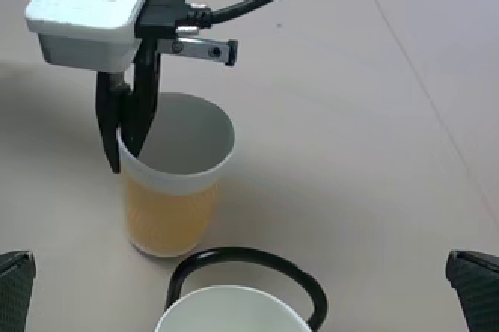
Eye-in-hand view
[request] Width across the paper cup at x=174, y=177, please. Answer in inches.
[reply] 2.4
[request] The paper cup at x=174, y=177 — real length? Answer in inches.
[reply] 4.1
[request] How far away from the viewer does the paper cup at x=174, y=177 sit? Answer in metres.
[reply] 0.321
